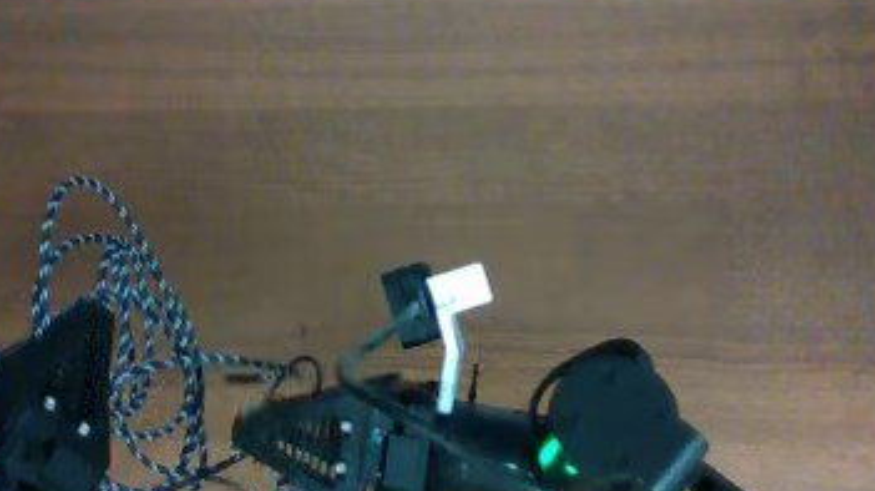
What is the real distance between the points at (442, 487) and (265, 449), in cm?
9.1
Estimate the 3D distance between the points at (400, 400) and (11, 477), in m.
0.190
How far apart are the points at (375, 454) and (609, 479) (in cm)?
11.5
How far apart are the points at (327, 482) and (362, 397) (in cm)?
4.9
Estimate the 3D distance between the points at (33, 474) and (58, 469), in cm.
5.0
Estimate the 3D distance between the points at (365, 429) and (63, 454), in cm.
14.0
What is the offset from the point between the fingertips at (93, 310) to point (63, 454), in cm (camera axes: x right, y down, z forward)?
-0.1, 6.4, -4.5
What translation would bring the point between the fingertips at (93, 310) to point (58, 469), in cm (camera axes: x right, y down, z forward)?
-0.6, 7.2, -3.6
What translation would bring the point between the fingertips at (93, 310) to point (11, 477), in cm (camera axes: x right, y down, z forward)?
-1.2, 7.0, -7.9
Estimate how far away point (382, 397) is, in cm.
54.6
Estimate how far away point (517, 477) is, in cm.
56.4
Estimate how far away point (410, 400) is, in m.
0.548
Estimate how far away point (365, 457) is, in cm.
54.8
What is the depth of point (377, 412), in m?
0.546
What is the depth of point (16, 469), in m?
0.452
